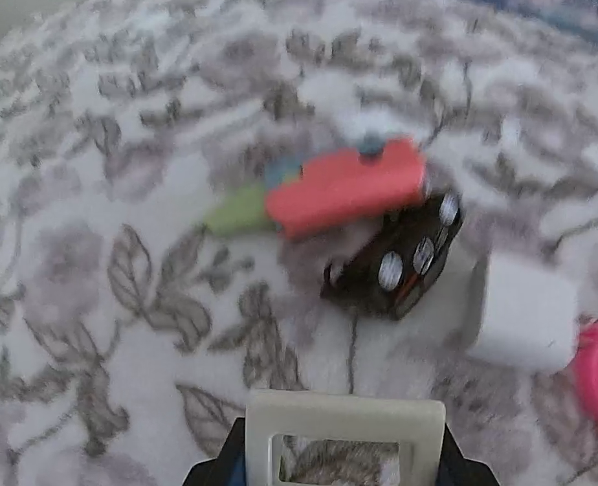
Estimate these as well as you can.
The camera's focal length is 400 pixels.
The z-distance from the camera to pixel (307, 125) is 21.6 centimeters.
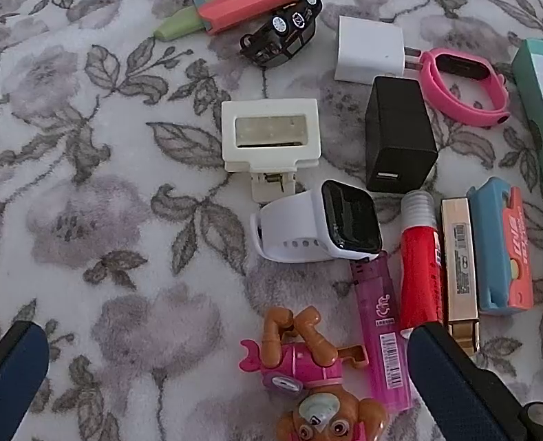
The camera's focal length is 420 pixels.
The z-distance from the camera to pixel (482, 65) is 24.2 centimeters.
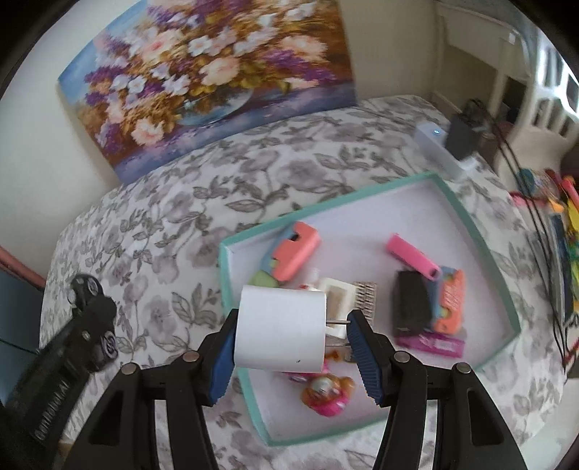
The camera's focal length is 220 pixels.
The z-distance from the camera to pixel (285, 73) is 30.5 centimeters.
